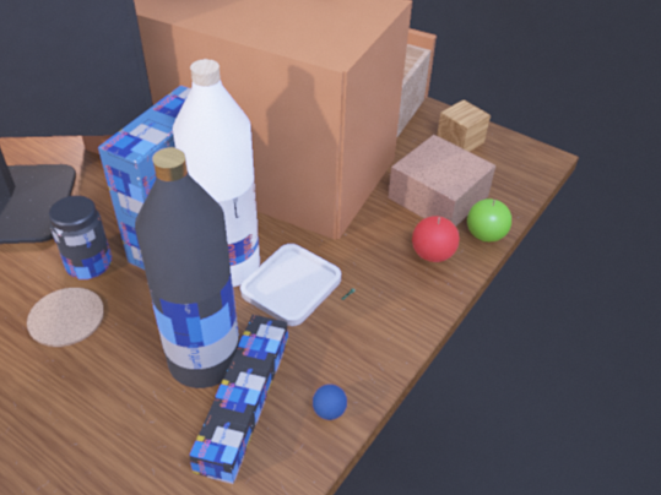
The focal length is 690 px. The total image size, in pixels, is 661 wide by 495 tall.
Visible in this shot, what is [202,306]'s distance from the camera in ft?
2.373

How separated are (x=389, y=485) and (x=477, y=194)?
70.5 cm

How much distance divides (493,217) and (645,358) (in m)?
0.940

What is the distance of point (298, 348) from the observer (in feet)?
2.847

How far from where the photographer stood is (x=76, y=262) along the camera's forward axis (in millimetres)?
910

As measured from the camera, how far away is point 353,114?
881 mm

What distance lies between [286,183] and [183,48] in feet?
0.741

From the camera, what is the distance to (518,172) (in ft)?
3.690

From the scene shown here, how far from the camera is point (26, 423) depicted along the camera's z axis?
2.585 ft

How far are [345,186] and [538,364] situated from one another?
0.928 meters

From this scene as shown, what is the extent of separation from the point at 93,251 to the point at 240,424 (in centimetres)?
32.4

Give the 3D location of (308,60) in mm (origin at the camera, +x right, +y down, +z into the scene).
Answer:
(-27, -225, 824)

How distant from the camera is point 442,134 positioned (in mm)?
1162

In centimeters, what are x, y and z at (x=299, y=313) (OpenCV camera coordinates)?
(-3.9, 8.4, 89.2)

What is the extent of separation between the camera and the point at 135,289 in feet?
3.049

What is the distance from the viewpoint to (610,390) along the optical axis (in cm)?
160.8

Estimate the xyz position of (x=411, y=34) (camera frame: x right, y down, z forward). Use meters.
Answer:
(0.139, -0.366, 1.178)
